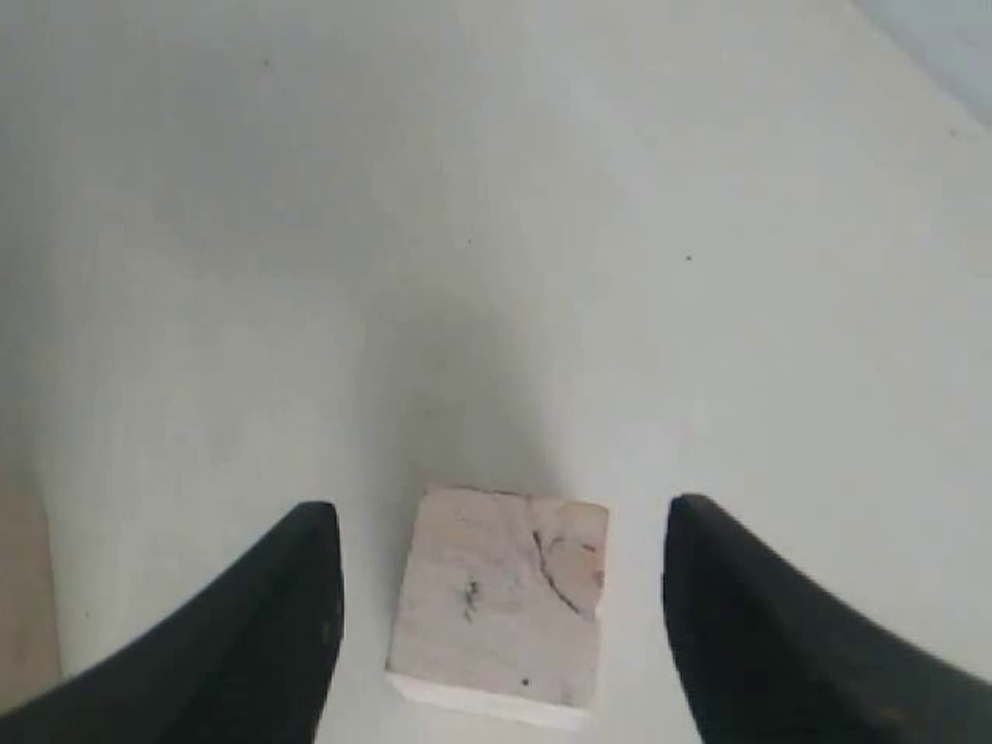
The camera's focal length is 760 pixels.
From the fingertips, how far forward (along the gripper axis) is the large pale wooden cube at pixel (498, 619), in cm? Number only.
2.3
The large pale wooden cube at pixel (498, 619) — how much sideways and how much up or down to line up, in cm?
left: 0.0; down: 3.1
